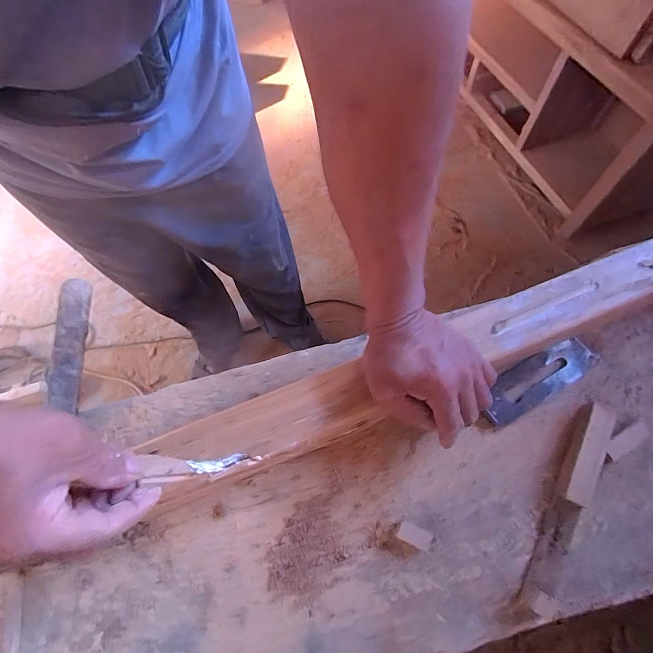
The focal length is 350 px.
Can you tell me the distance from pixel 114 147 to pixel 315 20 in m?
0.286

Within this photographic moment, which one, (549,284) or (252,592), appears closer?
(252,592)

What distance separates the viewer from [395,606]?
0.304m

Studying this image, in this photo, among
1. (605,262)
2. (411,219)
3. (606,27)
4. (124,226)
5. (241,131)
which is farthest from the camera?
(606,27)

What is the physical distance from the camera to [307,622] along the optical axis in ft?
0.991

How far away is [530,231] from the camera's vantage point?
1.481 meters

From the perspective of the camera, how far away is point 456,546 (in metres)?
0.321

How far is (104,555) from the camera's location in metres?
0.331

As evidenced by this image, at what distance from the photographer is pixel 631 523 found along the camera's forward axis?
0.321 metres

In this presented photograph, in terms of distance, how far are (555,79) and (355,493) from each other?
1.625 metres

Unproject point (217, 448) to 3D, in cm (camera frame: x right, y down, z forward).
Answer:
(-10.1, 11.4, 32.2)

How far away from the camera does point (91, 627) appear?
12.26 inches

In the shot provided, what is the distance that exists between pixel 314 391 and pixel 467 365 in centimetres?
14.6

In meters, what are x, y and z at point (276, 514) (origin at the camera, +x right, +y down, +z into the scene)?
(-0.049, 0.184, 0.338)

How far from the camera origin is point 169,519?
343mm

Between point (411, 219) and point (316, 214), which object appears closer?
point (411, 219)

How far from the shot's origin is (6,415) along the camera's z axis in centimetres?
20.6

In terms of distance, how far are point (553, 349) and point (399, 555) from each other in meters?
0.283

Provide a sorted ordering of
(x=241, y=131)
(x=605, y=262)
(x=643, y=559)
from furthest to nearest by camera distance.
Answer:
(x=241, y=131) > (x=605, y=262) > (x=643, y=559)

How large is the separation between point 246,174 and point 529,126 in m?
1.512

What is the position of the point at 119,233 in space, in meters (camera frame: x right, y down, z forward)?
(-0.334, -0.150, 0.556)

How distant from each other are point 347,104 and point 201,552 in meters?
0.388

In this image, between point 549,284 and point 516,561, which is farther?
point 549,284
